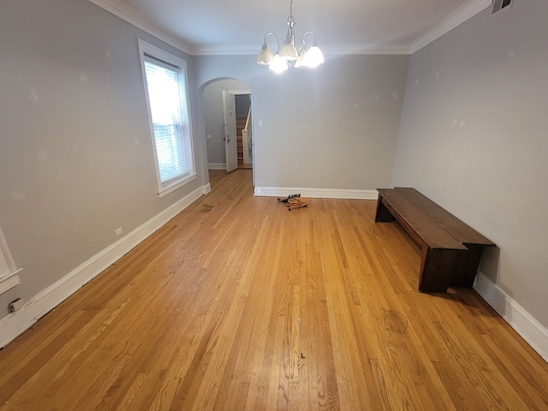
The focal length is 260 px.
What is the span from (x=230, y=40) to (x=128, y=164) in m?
2.33

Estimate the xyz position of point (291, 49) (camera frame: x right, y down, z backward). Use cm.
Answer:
(14, -123, -208)

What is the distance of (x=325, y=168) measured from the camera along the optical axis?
15.3 ft

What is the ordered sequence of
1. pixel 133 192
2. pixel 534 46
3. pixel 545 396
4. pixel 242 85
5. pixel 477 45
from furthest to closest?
pixel 242 85 > pixel 133 192 > pixel 477 45 > pixel 534 46 > pixel 545 396

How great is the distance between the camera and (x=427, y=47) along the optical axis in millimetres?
3411

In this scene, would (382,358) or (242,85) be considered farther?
(242,85)

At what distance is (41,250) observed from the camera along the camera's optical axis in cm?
193

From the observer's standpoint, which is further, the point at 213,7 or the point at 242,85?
the point at 242,85

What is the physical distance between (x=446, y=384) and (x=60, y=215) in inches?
112

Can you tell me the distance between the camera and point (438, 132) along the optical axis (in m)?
2.99

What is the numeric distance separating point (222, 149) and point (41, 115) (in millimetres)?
5393

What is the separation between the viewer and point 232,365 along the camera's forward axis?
4.94 ft

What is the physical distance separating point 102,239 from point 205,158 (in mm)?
2735

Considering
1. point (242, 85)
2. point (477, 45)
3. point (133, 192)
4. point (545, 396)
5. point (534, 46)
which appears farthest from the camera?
point (242, 85)

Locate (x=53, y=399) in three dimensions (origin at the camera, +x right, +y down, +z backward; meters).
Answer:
(-1.12, 0.99, -1.34)

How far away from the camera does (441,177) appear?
9.43ft

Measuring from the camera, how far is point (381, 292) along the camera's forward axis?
7.03 feet

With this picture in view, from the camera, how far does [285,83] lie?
4.32m

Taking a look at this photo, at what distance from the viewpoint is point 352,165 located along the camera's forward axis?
4574mm

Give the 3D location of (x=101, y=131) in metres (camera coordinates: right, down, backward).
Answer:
(-1.58, -0.68, -2.49)

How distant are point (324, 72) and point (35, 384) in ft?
15.3

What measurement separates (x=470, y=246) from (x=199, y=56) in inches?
179

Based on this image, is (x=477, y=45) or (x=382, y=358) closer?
(x=382, y=358)
